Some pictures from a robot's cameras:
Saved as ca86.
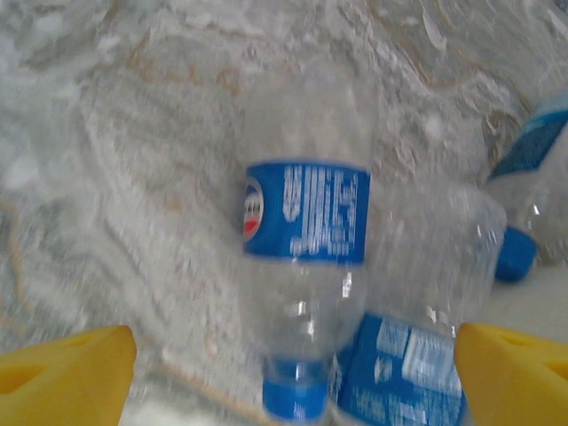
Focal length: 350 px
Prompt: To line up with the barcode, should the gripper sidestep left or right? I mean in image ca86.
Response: right

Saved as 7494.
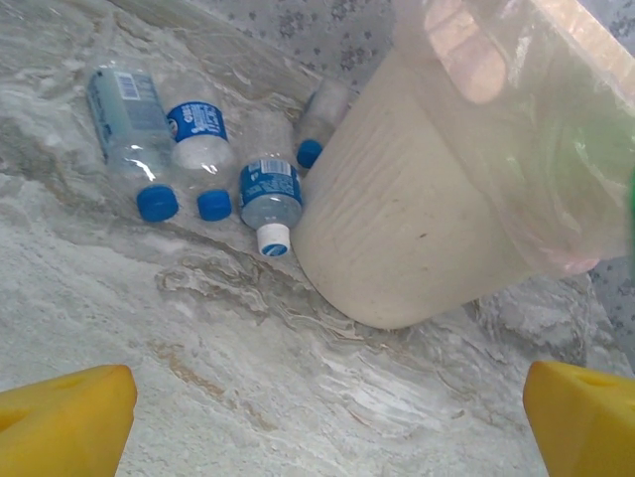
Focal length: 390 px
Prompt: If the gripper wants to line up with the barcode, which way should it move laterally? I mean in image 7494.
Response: left

